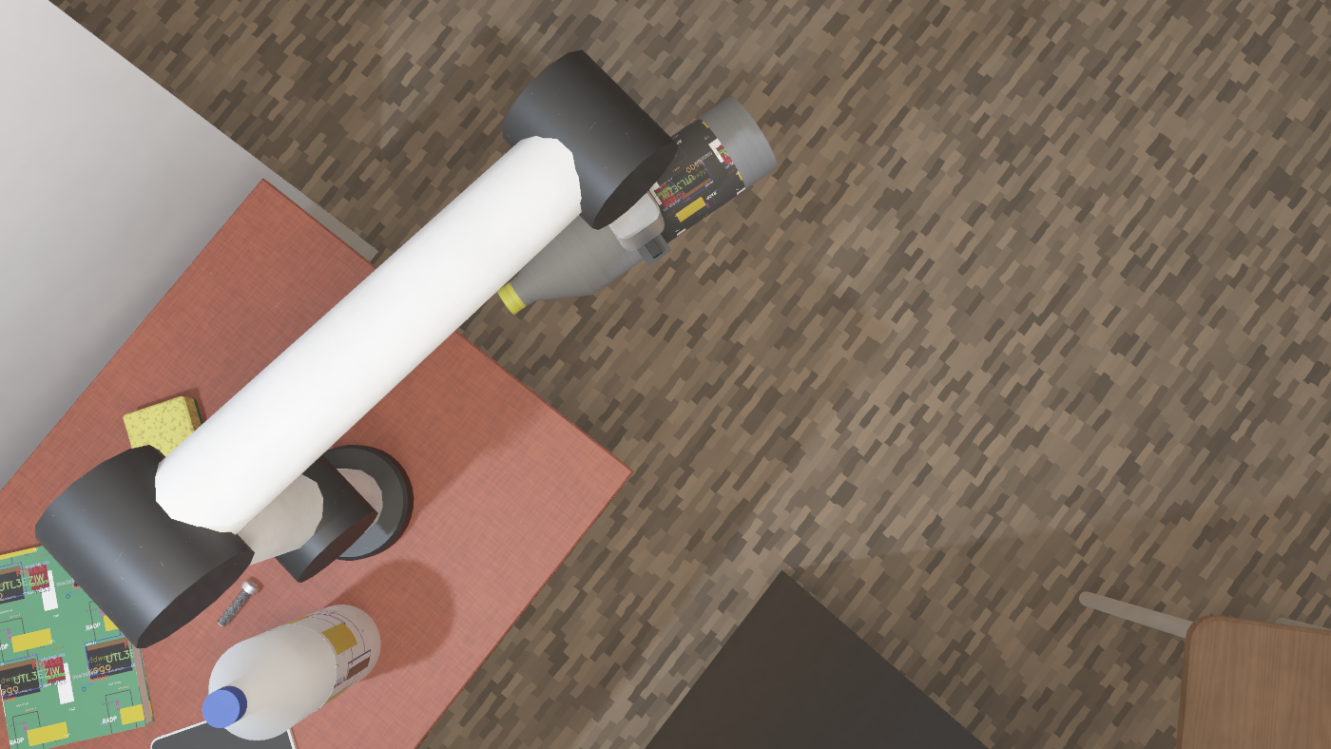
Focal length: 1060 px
### Can you see whether the bolt near column 239, row 602 or the point at column 525, row 337 is farther from the camera?
Looks like the point at column 525, row 337.

### Can you see whether the bottle near column 682, row 198 or the point at column 160, row 514 is farther from the camera?
Looks like the bottle near column 682, row 198.

### Estimate depth: the point at column 116, row 683.
Its depth is about 113.4 cm.

